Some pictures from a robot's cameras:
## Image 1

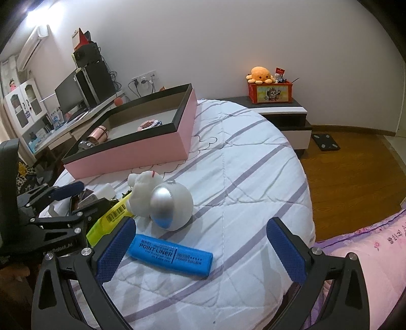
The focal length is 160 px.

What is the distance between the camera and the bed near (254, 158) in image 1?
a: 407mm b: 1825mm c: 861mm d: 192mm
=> d: 192mm
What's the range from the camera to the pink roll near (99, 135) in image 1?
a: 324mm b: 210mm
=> a: 324mm
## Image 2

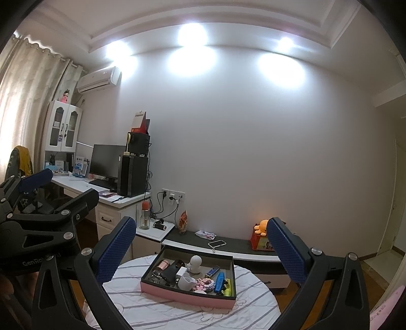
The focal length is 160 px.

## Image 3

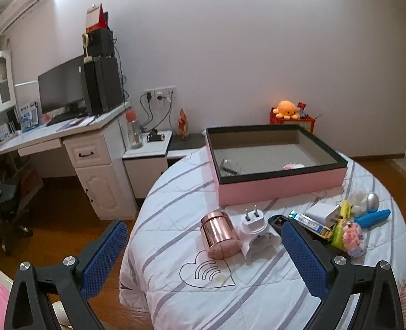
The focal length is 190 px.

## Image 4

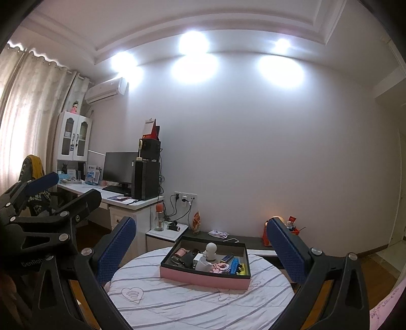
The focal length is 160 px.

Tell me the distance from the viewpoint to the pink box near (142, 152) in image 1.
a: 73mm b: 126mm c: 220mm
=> c: 220mm
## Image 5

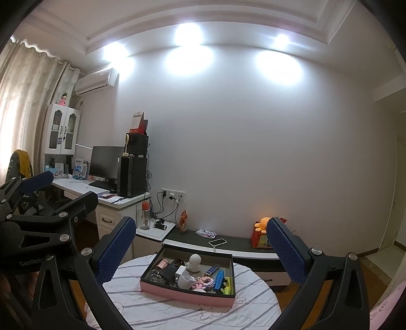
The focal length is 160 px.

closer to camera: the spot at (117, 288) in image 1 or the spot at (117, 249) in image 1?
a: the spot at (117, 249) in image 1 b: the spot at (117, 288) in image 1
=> a: the spot at (117, 249) in image 1
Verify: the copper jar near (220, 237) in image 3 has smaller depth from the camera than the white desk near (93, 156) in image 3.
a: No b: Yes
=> b: Yes
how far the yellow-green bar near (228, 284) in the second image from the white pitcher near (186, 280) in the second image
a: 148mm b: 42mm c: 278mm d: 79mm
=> a: 148mm
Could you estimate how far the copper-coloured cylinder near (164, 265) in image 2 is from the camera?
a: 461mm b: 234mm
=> a: 461mm
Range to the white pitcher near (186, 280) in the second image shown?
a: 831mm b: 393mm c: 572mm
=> b: 393mm
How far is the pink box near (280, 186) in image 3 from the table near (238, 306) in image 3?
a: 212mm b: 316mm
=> a: 212mm
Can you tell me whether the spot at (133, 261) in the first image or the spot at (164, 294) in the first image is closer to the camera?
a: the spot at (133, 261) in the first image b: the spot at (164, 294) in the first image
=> b: the spot at (164, 294) in the first image
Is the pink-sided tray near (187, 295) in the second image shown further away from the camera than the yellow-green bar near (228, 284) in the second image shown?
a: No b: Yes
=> a: No
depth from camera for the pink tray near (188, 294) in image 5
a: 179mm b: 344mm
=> b: 344mm
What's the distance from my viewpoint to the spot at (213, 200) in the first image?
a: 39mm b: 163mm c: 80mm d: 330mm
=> b: 163mm
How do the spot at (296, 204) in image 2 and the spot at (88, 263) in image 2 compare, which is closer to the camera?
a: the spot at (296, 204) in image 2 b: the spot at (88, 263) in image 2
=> b: the spot at (88, 263) in image 2
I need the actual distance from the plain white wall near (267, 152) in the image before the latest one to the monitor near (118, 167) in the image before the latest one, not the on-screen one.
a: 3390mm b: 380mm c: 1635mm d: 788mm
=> c: 1635mm
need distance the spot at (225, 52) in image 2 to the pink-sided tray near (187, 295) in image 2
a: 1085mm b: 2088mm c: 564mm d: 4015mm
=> b: 2088mm
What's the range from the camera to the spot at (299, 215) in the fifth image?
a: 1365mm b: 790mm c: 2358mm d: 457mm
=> a: 1365mm
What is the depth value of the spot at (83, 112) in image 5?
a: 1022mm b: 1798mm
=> b: 1798mm
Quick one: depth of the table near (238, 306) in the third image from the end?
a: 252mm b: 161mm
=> b: 161mm
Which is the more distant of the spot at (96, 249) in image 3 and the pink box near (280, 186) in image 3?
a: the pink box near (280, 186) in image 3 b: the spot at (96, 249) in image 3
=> a: the pink box near (280, 186) in image 3
